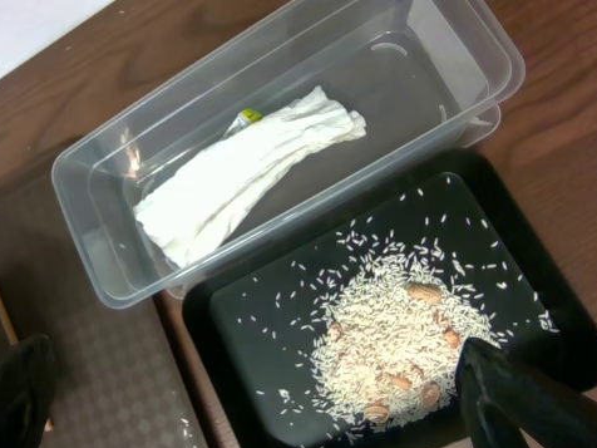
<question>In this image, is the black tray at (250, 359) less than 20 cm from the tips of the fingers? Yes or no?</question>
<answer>no</answer>
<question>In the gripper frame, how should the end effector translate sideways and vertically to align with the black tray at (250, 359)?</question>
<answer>left: 0.2 cm; down: 19.1 cm</answer>
